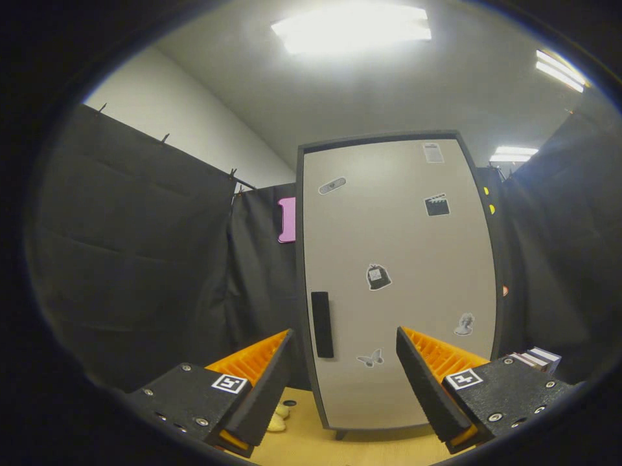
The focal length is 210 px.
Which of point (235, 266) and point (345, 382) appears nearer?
point (345, 382)

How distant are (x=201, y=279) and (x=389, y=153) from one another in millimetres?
1147

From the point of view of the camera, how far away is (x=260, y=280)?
4.033 feet

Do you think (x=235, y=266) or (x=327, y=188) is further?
(x=235, y=266)

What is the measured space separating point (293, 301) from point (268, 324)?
0.219 m

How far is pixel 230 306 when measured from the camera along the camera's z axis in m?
1.137

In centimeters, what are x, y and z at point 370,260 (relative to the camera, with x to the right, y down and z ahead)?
(9.8, 5.3, 34.0)

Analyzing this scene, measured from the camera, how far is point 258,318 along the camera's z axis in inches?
44.34

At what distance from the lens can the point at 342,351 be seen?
1.011 feet

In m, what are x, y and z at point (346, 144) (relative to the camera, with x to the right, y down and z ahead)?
(0.069, -0.222, 0.423)

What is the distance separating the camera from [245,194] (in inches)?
58.87

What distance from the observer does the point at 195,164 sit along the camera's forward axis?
1.178 meters

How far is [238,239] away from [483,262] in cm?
133.4

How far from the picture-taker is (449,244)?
305 mm

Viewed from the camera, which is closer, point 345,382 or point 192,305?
point 345,382

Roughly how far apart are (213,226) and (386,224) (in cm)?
118.3

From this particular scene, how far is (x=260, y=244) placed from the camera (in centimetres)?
134.5

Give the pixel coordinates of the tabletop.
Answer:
[330, 446]

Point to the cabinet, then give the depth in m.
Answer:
(398, 285), 0.315 m
